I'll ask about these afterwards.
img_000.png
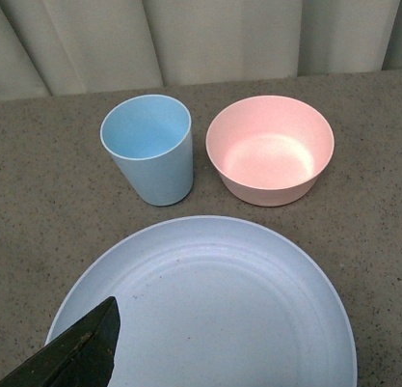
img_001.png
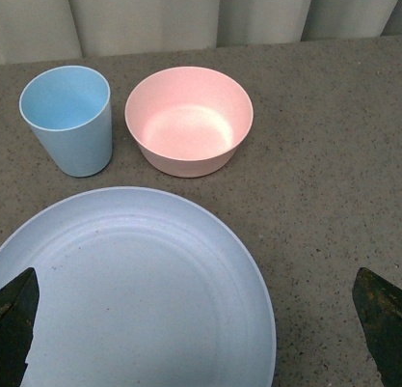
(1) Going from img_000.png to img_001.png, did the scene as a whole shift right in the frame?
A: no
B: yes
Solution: A: no
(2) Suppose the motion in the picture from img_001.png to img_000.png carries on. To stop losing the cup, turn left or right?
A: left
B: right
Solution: B: right
